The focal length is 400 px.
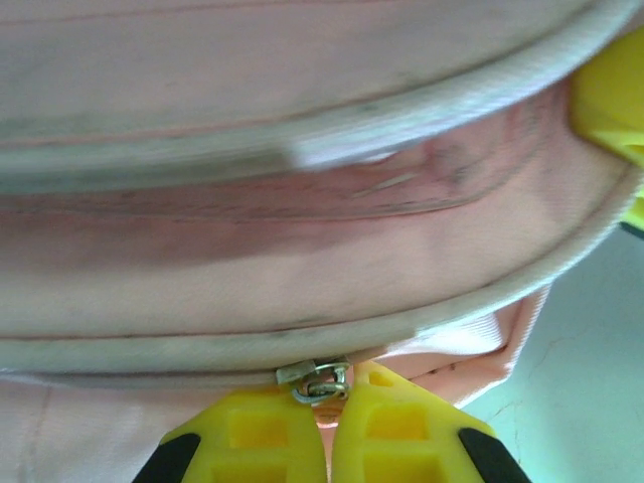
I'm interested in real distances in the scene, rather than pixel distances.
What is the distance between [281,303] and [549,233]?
56mm

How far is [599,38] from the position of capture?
70 mm

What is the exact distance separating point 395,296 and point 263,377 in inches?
1.19

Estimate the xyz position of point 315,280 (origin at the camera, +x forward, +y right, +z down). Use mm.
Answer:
(76, -1, 8)

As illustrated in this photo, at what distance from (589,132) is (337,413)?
0.235ft

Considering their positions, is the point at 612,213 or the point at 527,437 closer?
the point at 612,213

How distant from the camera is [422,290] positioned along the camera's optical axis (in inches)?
3.02

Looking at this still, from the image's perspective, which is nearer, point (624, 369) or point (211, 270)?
point (211, 270)

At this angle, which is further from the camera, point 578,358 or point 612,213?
point 578,358

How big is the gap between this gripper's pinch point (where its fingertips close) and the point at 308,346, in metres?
0.026

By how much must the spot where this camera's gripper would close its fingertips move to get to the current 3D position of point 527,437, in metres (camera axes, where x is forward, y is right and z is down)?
(0.149, 0.125, 0.088)

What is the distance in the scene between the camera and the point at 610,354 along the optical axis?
275 mm

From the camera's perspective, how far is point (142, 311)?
7.3 centimetres

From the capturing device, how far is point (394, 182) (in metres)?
0.083

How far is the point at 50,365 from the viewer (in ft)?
0.231

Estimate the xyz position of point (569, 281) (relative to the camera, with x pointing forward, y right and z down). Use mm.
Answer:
(268, 168, 29)

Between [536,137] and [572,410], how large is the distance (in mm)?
251

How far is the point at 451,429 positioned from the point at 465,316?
21mm

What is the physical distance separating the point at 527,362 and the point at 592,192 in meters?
0.205

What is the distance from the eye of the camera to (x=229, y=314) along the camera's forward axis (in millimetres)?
74

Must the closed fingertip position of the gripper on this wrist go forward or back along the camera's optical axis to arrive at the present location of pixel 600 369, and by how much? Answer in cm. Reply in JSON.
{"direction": "forward", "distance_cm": 17.6}

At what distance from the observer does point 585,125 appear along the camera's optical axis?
7.6cm

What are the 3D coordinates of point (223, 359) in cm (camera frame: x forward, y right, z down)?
(7.1, -1.8, 2.2)

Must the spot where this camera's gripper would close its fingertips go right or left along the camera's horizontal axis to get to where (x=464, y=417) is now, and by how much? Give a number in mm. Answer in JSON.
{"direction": "right", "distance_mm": 23}

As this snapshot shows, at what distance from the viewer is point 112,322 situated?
0.238 ft
